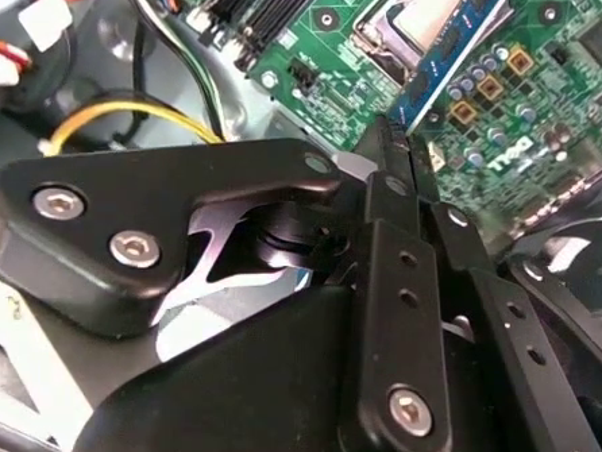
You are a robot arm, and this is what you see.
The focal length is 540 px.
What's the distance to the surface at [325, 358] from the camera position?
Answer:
7.8 cm
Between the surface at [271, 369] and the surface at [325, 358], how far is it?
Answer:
0.9 cm
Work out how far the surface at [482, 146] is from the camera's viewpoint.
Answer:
28.2 cm
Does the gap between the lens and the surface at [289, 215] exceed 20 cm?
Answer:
no
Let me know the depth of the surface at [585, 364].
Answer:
10.2 cm
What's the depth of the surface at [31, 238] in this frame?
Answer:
7.4 cm
